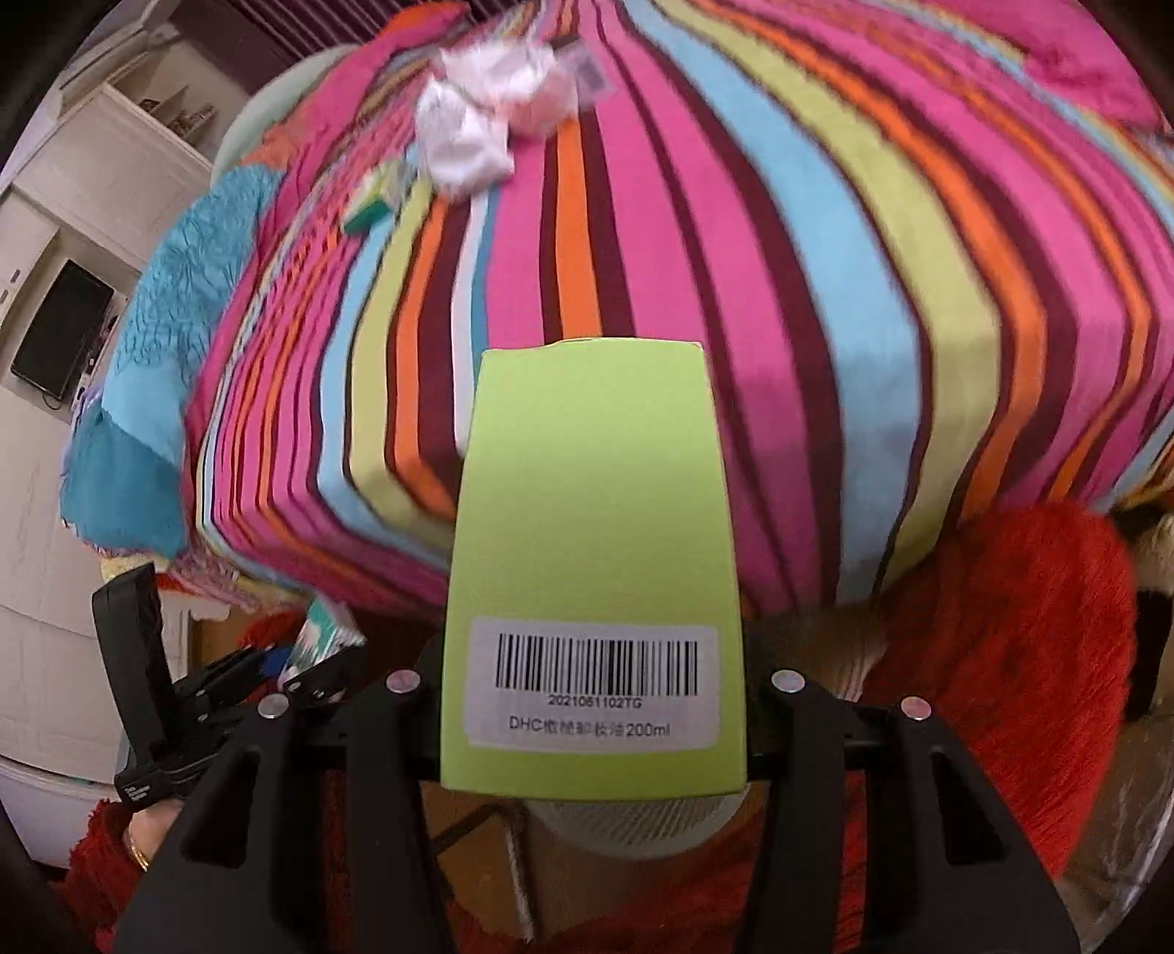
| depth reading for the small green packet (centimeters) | 27.6 |
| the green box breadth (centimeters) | 5.0 |
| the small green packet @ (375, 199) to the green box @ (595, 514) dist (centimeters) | 35.0 |
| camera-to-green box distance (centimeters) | 7.9 |
